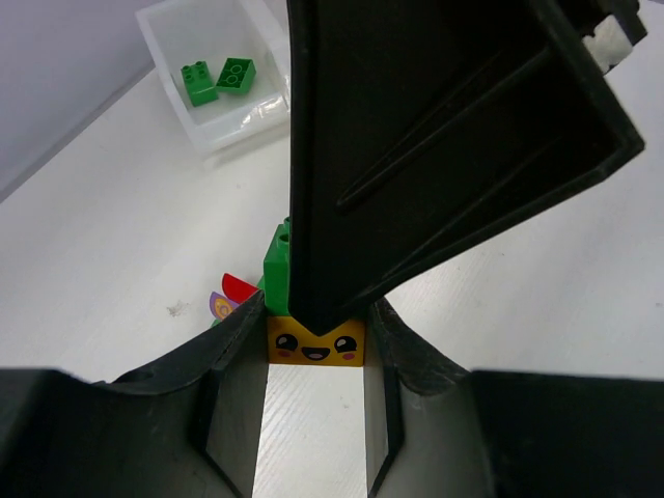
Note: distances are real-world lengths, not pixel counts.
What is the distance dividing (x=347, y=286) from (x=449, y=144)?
0.039 meters

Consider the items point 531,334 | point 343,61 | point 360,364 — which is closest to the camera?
point 343,61

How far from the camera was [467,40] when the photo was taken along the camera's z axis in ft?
0.231

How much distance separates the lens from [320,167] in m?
0.083

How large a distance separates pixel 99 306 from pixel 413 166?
38.9 centimetres

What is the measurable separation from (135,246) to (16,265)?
0.127 metres

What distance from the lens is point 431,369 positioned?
0.260 ft

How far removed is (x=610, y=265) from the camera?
0.355 m

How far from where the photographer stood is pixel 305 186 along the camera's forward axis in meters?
0.085

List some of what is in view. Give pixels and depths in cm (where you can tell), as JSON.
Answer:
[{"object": "yellow smiley-face brick", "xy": [316, 340]}, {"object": "green brick", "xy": [277, 272], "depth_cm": 11.9}]

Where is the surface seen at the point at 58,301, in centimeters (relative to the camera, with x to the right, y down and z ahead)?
(-26.2, 4.5, 39.0)

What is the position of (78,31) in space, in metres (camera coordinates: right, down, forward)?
(-0.283, -0.253, 0.454)

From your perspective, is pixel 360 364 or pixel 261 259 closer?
pixel 360 364

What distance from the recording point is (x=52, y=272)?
1.325 ft

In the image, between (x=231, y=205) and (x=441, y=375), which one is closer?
(x=441, y=375)

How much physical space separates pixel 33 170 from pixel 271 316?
496mm

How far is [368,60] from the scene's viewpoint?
0.073 m

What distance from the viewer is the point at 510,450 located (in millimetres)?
32
